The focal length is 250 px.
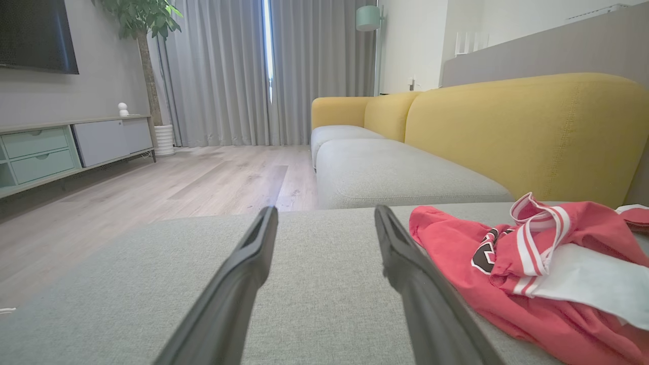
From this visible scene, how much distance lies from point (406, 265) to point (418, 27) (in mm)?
2640

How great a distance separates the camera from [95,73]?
88.32 inches

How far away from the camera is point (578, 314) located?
197 mm

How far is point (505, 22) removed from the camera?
4.910 ft

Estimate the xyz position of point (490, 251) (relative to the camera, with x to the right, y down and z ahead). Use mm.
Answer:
(182, 64, 268)

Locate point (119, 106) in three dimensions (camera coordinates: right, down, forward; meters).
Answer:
(-2.095, -0.888, 2.448)

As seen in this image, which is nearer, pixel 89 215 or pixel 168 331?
pixel 168 331

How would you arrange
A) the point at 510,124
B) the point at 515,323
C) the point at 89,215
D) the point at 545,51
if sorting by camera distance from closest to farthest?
1. the point at 515,323
2. the point at 510,124
3. the point at 545,51
4. the point at 89,215

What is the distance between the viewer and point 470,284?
243 mm

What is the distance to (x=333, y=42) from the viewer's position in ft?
11.187

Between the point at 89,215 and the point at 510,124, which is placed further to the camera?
the point at 89,215

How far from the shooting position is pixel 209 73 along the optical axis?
3.435 metres

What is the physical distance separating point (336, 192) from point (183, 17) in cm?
389.9

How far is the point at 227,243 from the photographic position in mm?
372

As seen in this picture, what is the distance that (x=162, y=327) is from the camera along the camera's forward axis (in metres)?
0.230

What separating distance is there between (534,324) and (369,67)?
389.4 centimetres

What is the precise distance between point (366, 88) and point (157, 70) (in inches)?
116.15

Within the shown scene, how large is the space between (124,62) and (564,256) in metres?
3.742

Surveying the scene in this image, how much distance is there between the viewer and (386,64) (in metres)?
3.045

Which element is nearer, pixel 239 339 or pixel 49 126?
pixel 239 339

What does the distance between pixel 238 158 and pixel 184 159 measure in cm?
60.2

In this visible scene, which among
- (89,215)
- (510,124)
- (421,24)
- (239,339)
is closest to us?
(239,339)

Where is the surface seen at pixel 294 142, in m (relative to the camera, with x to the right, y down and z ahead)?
(-0.467, -0.789, 3.800)
